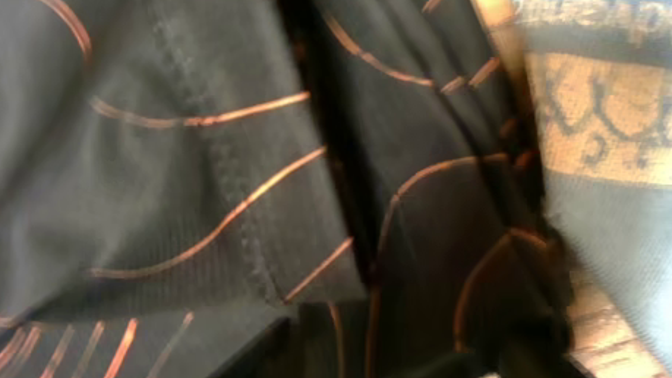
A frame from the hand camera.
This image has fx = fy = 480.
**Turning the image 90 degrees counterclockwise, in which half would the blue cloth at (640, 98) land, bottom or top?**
top

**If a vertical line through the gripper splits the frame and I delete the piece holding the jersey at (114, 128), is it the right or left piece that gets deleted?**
left

